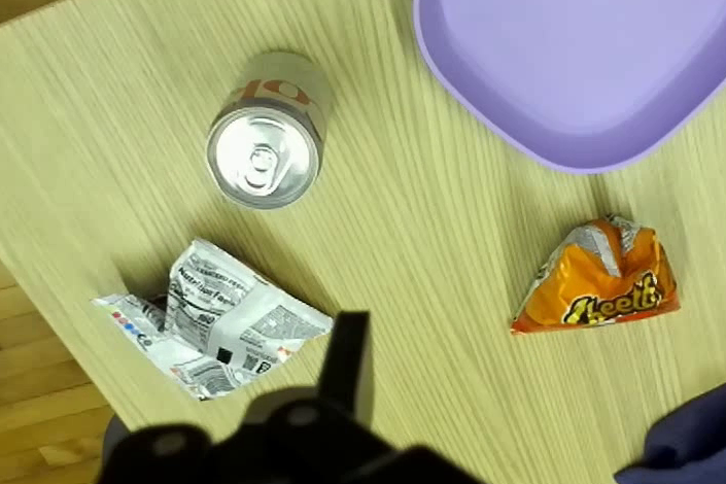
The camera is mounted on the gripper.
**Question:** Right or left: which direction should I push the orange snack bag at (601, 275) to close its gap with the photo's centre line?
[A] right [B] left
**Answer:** B

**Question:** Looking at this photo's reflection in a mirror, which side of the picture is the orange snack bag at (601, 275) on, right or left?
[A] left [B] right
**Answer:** A

